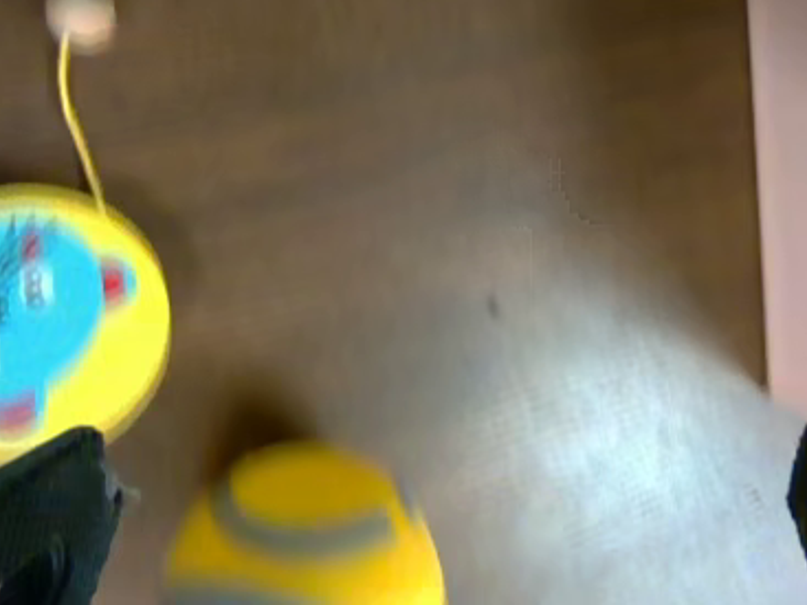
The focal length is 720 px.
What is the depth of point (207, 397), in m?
0.167
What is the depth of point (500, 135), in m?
0.187
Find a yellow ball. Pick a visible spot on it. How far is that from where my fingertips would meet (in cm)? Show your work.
Where the fingertips would meet: pixel (453, 463), depth ≈ 9.5 cm
Yellow ball: pixel (304, 531), depth ≈ 13.6 cm
Ahead = object depth − fingertip depth = 13.6 − 9.5 = 4.1 cm
Right of the fingertips ≈ -2.9 cm
Down from the fingertips ≈ 2.8 cm
Straight-line distance = √(ahead² + right² + down²) = √(4.1² + (-2.9)² + 2.8²) = 5.7 cm
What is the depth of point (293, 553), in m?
0.132
